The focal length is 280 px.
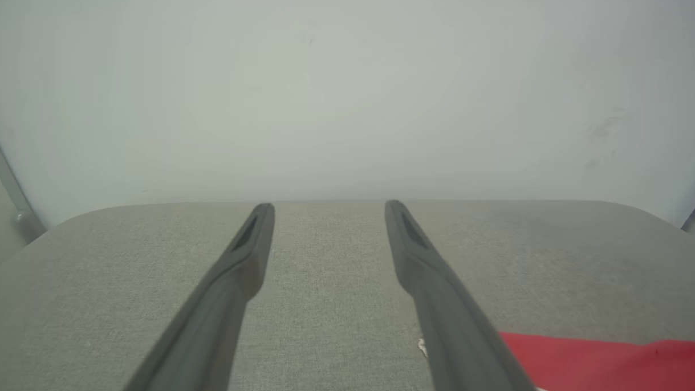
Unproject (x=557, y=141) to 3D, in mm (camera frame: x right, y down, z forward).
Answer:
(521, -136, 690)

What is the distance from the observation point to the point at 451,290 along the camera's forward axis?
6.8 cm

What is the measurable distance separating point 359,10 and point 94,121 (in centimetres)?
57.6

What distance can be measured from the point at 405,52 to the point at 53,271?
25.33 inches

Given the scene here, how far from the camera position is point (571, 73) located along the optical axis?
1.999 ft

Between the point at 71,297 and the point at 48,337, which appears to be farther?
the point at 71,297

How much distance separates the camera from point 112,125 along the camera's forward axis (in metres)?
0.556

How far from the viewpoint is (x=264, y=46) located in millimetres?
515

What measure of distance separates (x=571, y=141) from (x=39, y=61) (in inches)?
46.12

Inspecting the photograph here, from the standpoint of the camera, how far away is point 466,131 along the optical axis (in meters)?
0.647

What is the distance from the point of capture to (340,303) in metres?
0.293

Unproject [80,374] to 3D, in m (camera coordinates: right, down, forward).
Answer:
(-0.218, 0.147, 0.215)

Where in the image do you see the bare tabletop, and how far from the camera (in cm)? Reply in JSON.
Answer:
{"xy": [94, 267], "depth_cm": 32.2}

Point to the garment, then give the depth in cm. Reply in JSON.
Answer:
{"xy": [606, 360], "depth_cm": 24.5}

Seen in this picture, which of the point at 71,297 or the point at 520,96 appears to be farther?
the point at 520,96

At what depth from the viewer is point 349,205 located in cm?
49.1

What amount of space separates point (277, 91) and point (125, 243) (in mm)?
370

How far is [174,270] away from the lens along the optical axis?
1.053ft
